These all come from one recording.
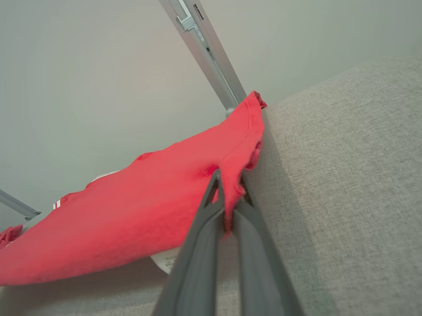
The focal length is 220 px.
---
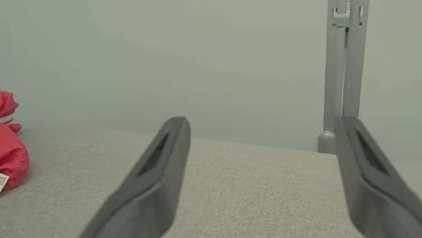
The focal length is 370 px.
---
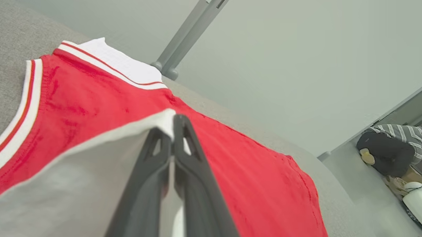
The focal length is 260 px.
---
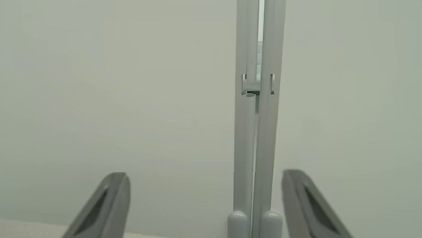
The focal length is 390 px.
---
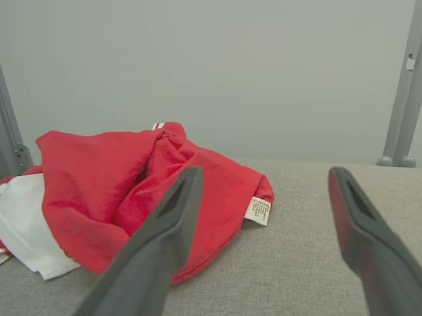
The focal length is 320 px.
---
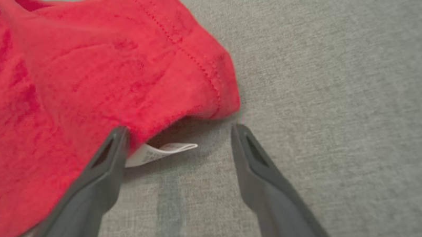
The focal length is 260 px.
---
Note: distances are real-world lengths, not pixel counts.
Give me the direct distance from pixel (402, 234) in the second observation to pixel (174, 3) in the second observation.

About 66.8 cm, straight-line.

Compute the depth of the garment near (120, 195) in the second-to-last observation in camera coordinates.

The camera is 28.1 cm from the garment near (120, 195) in the second-to-last observation.

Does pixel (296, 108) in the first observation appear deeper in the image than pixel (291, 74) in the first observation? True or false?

False.

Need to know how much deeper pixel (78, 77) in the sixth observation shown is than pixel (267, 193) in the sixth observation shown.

About 3.7 cm.

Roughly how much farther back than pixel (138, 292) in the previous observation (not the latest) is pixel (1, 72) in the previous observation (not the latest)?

My estimate is 70.8 cm.

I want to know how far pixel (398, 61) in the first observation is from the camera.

Pixel (398, 61) in the first observation sits about 20.8 cm away.

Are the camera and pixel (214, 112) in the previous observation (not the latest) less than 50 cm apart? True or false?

False.

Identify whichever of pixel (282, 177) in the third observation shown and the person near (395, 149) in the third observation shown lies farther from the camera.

The person near (395, 149) in the third observation shown is deeper.

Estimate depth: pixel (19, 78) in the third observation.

20.7 cm from the camera.

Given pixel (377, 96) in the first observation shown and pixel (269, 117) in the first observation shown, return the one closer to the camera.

It's pixel (377, 96) in the first observation shown.

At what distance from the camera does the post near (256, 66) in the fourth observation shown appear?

It's roughly 55.4 cm from the lens.

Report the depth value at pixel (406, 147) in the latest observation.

Estimated at 11.0 cm.

